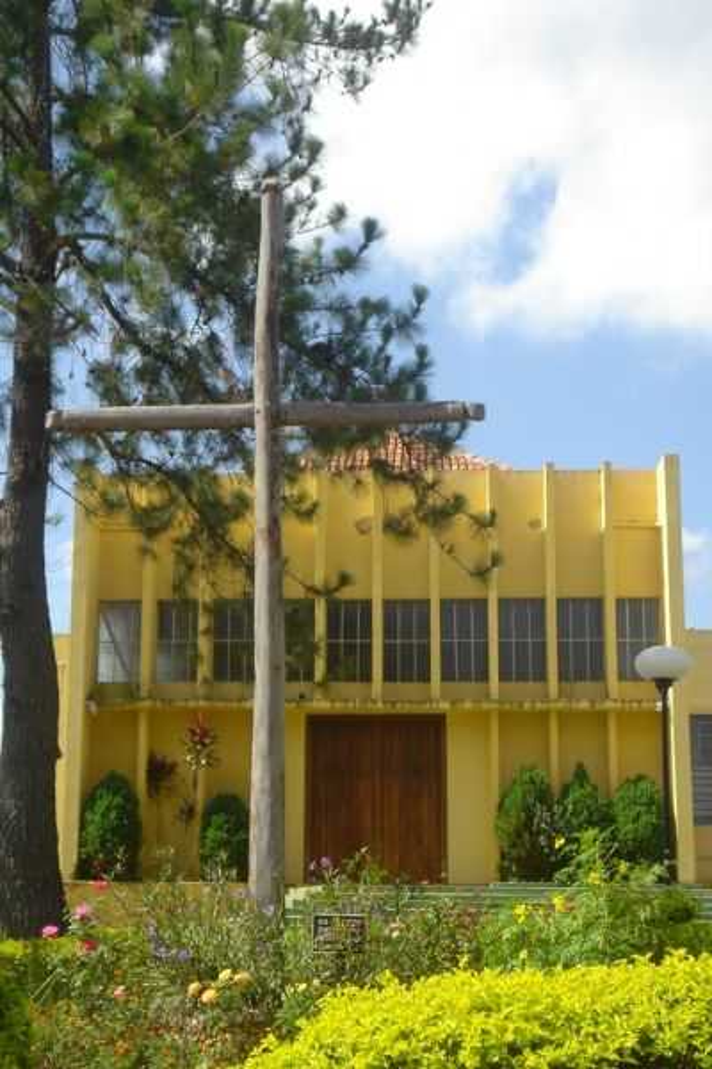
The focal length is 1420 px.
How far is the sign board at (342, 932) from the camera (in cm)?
735.5
